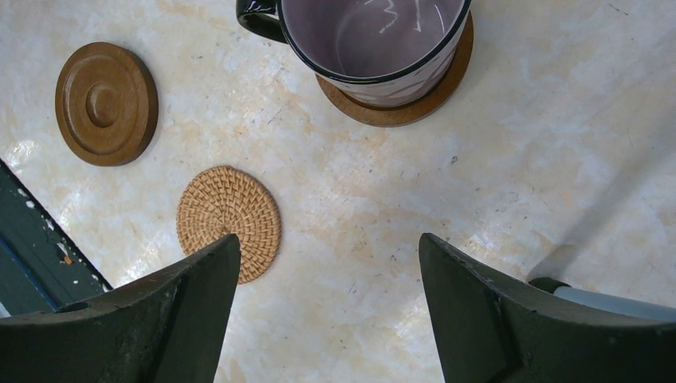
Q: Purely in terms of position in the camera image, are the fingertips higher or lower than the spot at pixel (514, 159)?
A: lower
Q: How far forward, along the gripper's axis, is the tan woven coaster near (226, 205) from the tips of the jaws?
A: 3.8 inches
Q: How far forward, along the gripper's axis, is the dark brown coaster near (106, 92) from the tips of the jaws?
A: 7.4 inches
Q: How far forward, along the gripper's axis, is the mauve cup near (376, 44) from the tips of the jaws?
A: 5.9 inches
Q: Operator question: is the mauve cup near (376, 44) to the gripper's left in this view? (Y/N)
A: N
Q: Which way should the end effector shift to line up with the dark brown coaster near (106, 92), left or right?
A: left
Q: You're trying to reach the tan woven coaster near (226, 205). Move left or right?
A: left
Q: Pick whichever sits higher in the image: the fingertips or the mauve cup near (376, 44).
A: the mauve cup near (376, 44)
